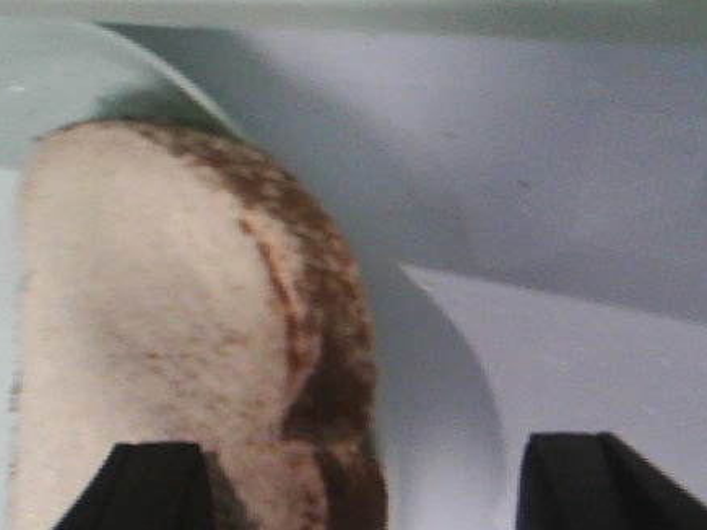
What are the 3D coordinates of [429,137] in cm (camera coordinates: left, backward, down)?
(-1.4, -14.8, -2.3)

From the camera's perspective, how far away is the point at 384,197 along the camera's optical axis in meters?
0.153

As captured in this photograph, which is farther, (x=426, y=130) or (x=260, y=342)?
(x=426, y=130)

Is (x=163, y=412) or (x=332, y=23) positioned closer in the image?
(x=332, y=23)

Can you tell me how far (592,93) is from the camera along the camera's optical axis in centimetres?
13.2

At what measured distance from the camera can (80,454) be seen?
0.477ft

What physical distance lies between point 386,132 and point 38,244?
0.230 ft

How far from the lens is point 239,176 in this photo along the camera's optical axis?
127 mm

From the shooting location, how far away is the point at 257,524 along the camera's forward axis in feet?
0.377

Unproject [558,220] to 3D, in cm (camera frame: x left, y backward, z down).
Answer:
(-3.5, -13.7, -0.8)

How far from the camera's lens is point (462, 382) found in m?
0.149

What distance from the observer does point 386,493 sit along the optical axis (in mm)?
117

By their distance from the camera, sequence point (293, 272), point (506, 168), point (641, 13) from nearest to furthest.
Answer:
point (641, 13) < point (293, 272) < point (506, 168)

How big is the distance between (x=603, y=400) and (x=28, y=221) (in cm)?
11.3

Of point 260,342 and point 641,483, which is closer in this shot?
point 641,483

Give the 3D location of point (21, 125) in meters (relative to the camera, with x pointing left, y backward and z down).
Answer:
(0.080, -0.195, -0.034)

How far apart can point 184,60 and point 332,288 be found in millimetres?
81

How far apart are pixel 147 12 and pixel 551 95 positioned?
2.66 inches

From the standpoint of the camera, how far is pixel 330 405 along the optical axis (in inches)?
4.64

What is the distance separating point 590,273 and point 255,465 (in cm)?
6.4

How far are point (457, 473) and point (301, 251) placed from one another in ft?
0.194

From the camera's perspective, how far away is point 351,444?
115mm

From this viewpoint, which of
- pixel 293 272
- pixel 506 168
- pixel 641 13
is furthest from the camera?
pixel 506 168
